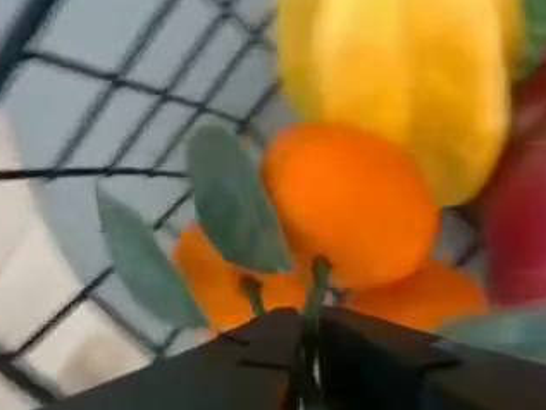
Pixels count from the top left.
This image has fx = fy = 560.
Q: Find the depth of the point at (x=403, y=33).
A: In this image, the depth of the point at (x=403, y=33) is roughly 15.2 cm.
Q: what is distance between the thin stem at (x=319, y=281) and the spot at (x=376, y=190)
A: Measured point to point, the thin stem at (x=319, y=281) and the spot at (x=376, y=190) are 3.1 cm apart.
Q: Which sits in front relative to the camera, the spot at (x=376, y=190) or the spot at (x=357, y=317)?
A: Of the spot at (x=376, y=190) and the spot at (x=357, y=317), the shallower in depth is the spot at (x=357, y=317).
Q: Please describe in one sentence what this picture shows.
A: A close, slightly blurred view shows a black wire basket holding orange fruits with green stems and leaves, a ribbed yellow fruit and a red item, with a dark gripper at the bottom edge.
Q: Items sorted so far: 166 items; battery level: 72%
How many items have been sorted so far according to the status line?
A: A total of 166 items have been sorted so far.
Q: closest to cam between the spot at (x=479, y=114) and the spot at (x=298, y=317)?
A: Measured from the camera, the closer of the spot at (x=479, y=114) and the spot at (x=298, y=317) is the spot at (x=298, y=317).
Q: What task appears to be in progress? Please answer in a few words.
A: Picking or placing fruit in a basket.
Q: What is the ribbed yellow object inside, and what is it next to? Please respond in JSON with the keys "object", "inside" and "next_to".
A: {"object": "ribbed yellow object", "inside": "black wire basket", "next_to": ["orange fruit", "red object"]}
